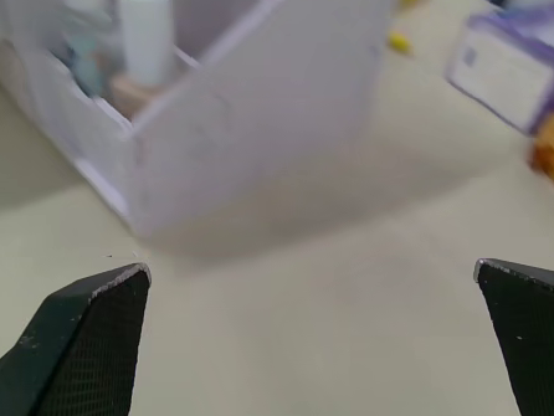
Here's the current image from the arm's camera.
- Which is further into the scene, point [440, 66] or point [90, 195]? Tell me briefly.
- Looks like point [440, 66].
- Which is further into the scene, point [98, 385] or point [114, 170]? Tell me briefly.
- Looks like point [114, 170].
- Which is further into the scene, point [67, 185] or point [87, 395]? Tell me briefly.
- Looks like point [67, 185].
- Guess how far point [213, 73] is from the lens. Tell me briefly.
- Depth: 25.6 centimetres.
- Q: distance between point [87, 395] and point [67, 185]? Tell me briefly.
- ~27.6 centimetres
